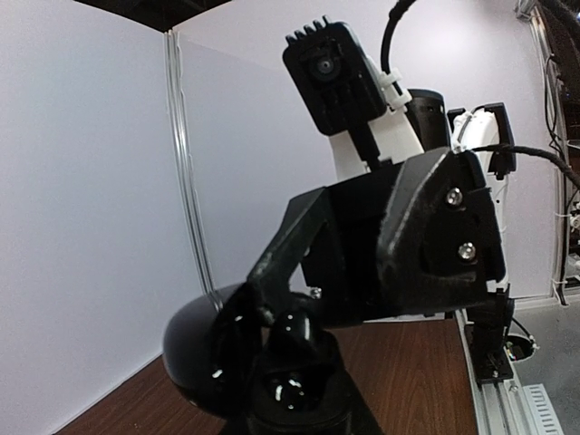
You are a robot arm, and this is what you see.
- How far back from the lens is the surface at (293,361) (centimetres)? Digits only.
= 7.6
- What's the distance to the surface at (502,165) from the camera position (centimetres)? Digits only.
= 38.9
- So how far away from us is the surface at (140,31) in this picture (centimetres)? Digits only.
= 71.3
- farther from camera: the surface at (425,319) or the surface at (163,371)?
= surface at (425,319)
